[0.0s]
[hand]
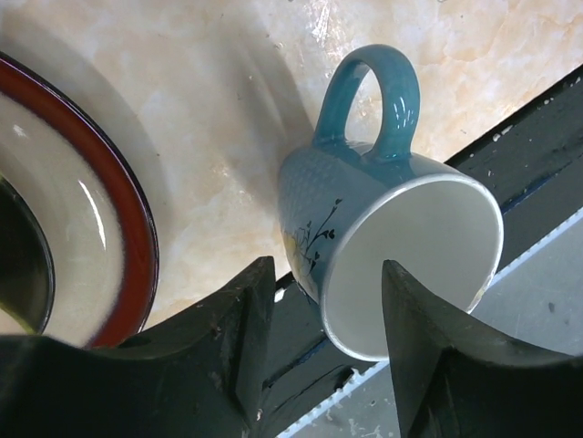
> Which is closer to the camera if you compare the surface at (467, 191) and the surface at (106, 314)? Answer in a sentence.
For the surface at (467, 191) versus the surface at (106, 314), closer to the camera is the surface at (467, 191).
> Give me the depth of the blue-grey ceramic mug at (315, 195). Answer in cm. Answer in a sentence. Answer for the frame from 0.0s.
The image puts the blue-grey ceramic mug at (315, 195) at a depth of 15.5 cm.
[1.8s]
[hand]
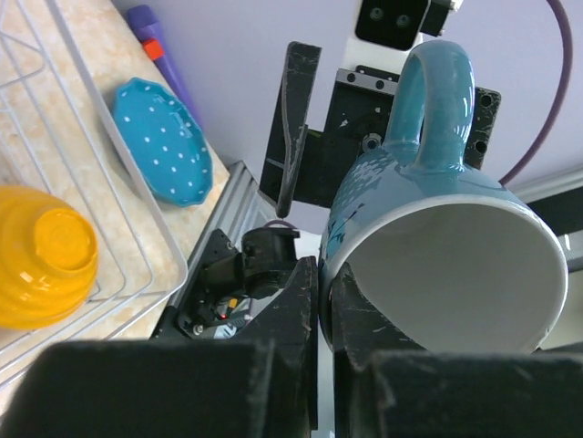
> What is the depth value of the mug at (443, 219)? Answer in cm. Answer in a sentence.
The mug at (443, 219) has a depth from the camera of 17.2 cm.
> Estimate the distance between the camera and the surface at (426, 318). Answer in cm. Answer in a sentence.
The camera sees the surface at (426, 318) at a depth of 16.4 cm.
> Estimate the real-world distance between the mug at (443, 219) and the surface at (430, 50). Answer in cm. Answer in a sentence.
Measured in 3D, the distance from the mug at (443, 219) to the surface at (430, 50) is 7.5 cm.
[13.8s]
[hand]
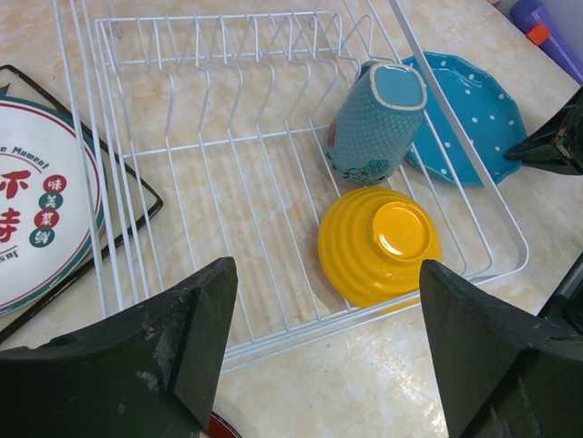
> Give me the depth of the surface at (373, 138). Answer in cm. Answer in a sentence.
The surface at (373, 138) appears at a camera distance of 32.9 cm.
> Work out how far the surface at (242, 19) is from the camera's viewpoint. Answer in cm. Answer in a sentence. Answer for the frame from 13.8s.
The surface at (242, 19) has a depth from the camera of 50.0 cm.
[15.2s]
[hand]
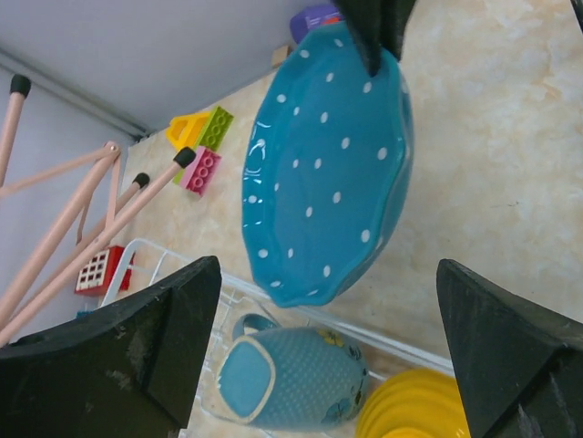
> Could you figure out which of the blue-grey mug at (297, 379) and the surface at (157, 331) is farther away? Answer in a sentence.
Between the surface at (157, 331) and the blue-grey mug at (297, 379), the one that lies farther from the camera is the blue-grey mug at (297, 379).
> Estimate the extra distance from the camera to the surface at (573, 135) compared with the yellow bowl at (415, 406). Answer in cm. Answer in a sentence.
Relative to the camera, the surface at (573, 135) is deeper than the yellow bowl at (415, 406) by 5.1 cm.
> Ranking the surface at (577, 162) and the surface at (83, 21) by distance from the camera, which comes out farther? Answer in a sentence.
When the surface at (577, 162) and the surface at (83, 21) are compared by camera distance, the farther is the surface at (83, 21).
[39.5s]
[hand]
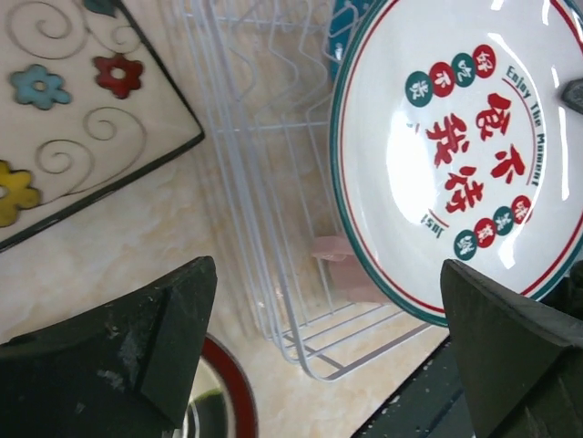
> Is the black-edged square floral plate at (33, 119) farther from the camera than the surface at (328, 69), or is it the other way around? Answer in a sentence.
Of the pair the black-edged square floral plate at (33, 119) and the surface at (328, 69), the one farther out is the surface at (328, 69).
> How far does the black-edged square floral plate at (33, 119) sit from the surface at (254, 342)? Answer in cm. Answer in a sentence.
The distance separating the surface at (254, 342) and the black-edged square floral plate at (33, 119) is roughly 25.2 cm.
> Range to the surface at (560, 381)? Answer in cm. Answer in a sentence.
The distance from the camera to the surface at (560, 381) is 6.8 cm.
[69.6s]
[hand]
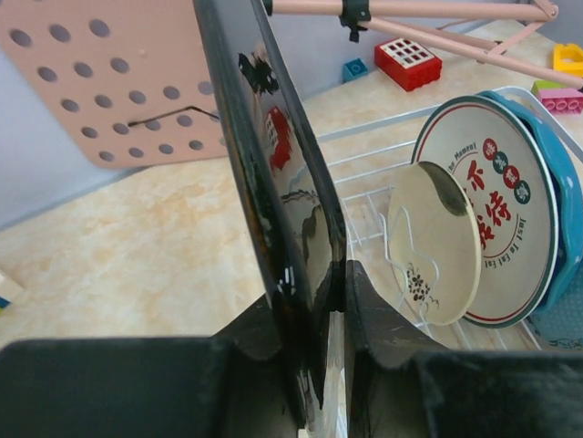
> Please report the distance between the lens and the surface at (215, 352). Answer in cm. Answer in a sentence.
The camera depth at the surface at (215, 352) is 3.5 cm.
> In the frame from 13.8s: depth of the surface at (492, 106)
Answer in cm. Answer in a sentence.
The surface at (492, 106) sits 51.0 cm from the camera.
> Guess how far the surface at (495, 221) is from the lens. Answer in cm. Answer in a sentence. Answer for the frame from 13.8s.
The distance from the camera to the surface at (495, 221) is 44.3 cm.
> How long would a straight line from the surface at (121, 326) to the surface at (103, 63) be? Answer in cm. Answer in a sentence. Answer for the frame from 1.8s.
The distance of the surface at (121, 326) from the surface at (103, 63) is about 36.1 cm.
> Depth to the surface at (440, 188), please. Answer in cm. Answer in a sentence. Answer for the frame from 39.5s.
The camera sees the surface at (440, 188) at a depth of 21.6 cm.
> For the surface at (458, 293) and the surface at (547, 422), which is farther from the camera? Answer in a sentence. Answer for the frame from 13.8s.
Checking the surface at (458, 293) against the surface at (547, 422), the farther from the camera turns out to be the surface at (458, 293).
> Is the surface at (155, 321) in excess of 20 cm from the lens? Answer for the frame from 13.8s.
No
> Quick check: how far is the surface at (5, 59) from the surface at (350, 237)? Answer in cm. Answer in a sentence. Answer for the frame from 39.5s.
From the surface at (5, 59) to the surface at (350, 237) it is 29.5 cm.
